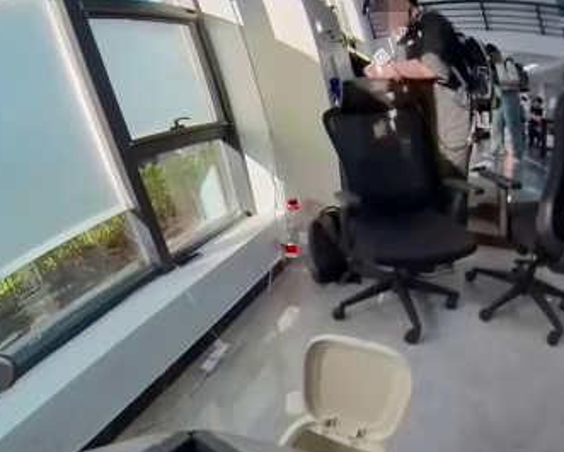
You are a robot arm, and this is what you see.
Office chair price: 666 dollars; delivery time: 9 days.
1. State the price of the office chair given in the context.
The office chair costs 666 dollars.
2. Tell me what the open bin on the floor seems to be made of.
The open bin seems to be made of plastic.
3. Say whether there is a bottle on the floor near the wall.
Yes, there is.
4. Which object has the greater depth, the lid at pixel (360, 394) or the spot at pixel (62, 84)?
spot at pixel (62, 84)
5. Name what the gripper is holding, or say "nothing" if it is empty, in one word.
Nothing
